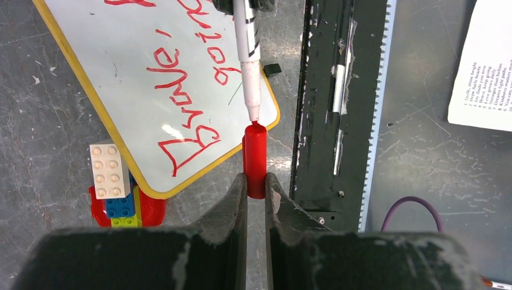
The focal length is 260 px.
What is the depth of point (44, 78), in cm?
33.7
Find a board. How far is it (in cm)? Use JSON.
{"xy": [121, 72], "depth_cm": 21.7}
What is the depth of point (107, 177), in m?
0.293
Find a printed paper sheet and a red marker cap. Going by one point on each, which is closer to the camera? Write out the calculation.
Printed paper sheet: pixel (486, 67), depth ~ 41.3 cm
Red marker cap: pixel (256, 158), depth ~ 13.1 cm
Depths: 13.1 < 41.3
Closer to the camera: red marker cap
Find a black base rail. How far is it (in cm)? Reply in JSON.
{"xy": [326, 108], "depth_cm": 39.4}
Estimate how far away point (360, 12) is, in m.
0.376
